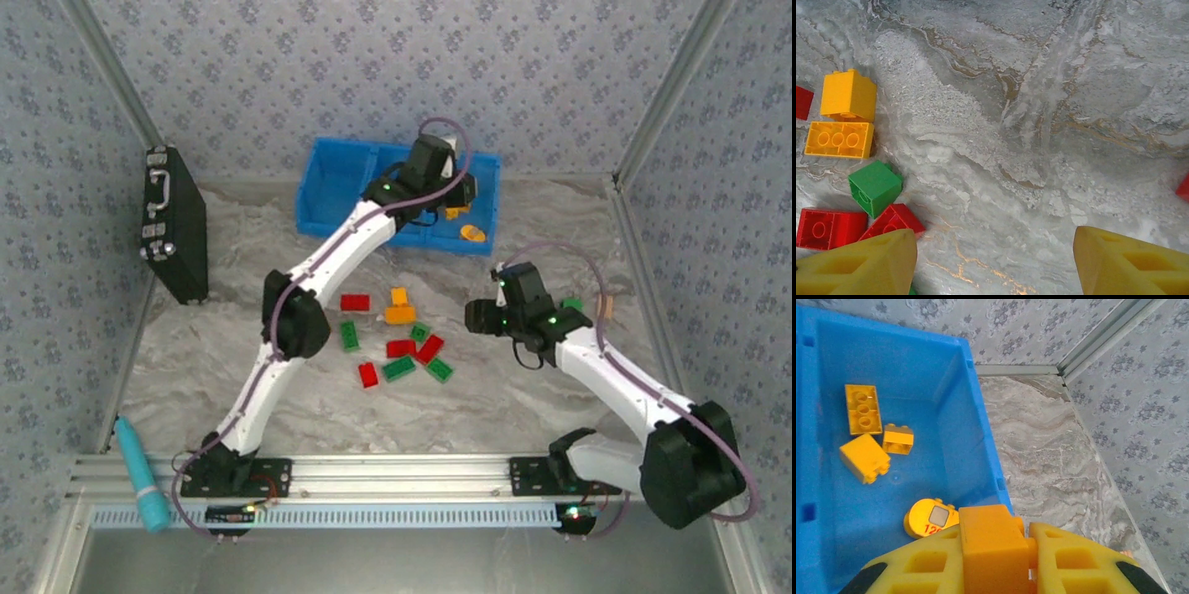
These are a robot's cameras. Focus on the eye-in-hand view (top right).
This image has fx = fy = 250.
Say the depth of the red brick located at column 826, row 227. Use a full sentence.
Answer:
Seen from the camera, the red brick located at column 826, row 227 lies at a depth of 20 cm.
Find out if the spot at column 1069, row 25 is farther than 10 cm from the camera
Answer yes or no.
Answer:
yes
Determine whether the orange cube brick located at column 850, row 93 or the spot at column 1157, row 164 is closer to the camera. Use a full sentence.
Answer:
Of the orange cube brick located at column 850, row 93 and the spot at column 1157, row 164, nearest the camera position is the spot at column 1157, row 164.
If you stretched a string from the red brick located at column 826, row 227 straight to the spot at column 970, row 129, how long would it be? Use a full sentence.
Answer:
The direct distance between the red brick located at column 826, row 227 and the spot at column 970, row 129 works out to 15 cm.
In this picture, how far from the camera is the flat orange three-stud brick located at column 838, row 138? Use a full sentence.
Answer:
The flat orange three-stud brick located at column 838, row 138 appears at a camera distance of 22 cm.
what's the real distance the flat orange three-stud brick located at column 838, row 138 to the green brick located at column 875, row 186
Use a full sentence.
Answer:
The flat orange three-stud brick located at column 838, row 138 and the green brick located at column 875, row 186 are 7 cm apart.
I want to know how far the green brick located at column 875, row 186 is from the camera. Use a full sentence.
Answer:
The green brick located at column 875, row 186 is at a depth of 20 cm.
